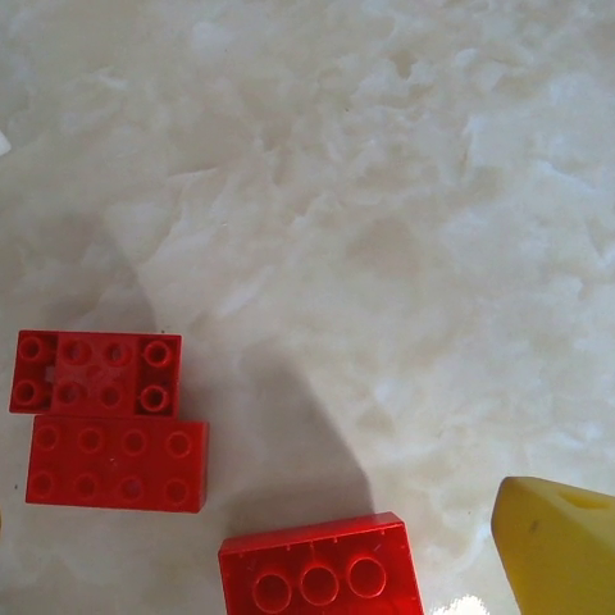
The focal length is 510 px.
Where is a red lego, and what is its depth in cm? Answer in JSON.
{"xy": [350, 566], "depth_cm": 16.8}
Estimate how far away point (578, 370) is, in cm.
19.6
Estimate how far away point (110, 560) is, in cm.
19.3
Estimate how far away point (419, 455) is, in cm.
19.4
